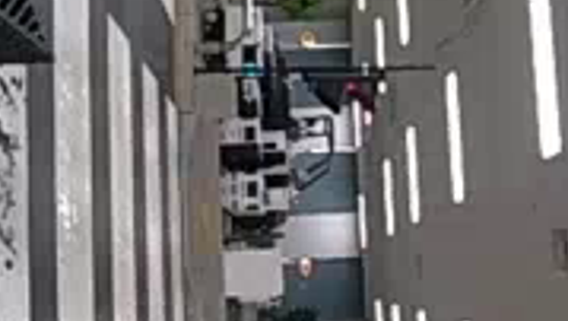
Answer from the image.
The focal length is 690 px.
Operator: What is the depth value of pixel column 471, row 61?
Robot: 612cm
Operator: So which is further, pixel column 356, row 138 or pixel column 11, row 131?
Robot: pixel column 356, row 138
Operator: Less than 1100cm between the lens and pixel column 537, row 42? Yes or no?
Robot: yes
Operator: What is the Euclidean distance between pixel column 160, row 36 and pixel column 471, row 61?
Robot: 271cm
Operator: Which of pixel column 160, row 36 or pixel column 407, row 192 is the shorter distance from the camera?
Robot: pixel column 160, row 36
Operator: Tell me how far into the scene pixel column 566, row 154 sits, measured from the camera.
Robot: 404cm
